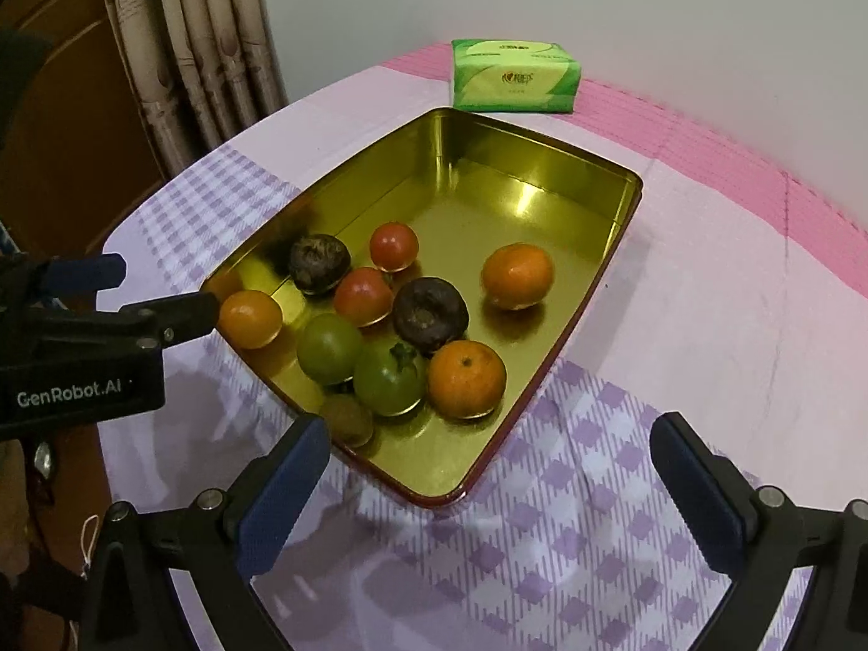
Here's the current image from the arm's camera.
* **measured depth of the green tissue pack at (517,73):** 33.8 centimeters
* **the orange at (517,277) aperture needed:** 4.0 centimeters
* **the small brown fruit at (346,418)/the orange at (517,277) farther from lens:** the orange
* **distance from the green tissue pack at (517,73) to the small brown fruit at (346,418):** 34.8 centimeters
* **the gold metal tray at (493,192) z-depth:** 28.7 centimeters
